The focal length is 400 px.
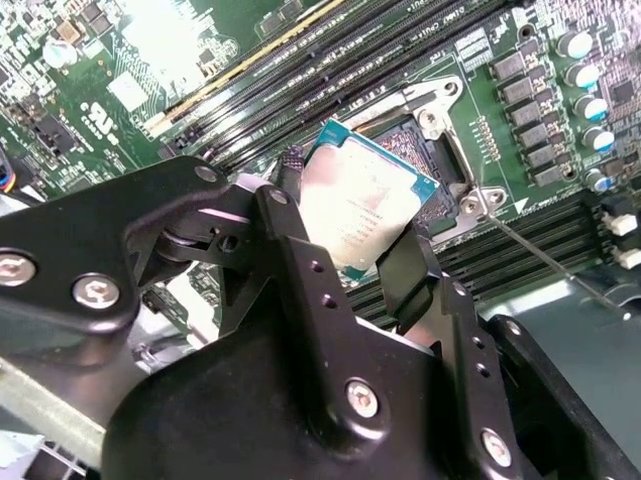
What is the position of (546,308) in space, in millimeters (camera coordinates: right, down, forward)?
(117, 35, 207)

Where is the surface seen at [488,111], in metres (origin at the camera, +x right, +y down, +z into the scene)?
(0.069, -0.053, 0.164)

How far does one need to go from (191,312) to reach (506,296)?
15.9 centimetres

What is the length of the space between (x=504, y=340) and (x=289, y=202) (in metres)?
0.071

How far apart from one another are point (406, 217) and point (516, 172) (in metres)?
0.069

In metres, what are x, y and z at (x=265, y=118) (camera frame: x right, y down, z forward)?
(-0.023, -0.051, 0.166)

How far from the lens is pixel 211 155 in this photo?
0.568 feet

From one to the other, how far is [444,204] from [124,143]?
14.8 cm

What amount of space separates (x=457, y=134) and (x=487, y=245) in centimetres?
5.9

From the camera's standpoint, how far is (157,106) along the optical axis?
6.66 inches

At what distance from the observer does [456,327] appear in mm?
97

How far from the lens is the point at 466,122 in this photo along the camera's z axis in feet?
0.547

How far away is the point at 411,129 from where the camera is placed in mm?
165

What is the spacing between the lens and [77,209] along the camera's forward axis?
0.073 m

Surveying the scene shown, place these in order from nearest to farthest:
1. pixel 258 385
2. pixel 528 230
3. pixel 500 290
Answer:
pixel 258 385 < pixel 528 230 < pixel 500 290

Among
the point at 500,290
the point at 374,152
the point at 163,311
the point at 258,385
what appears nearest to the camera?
the point at 258,385

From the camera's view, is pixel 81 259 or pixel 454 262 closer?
pixel 81 259

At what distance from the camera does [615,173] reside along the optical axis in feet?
0.565

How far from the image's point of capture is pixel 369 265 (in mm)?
156

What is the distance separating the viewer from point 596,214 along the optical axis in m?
0.171

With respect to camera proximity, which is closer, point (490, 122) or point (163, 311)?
point (490, 122)

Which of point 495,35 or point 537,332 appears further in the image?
point 537,332

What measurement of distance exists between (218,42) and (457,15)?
9.1 centimetres
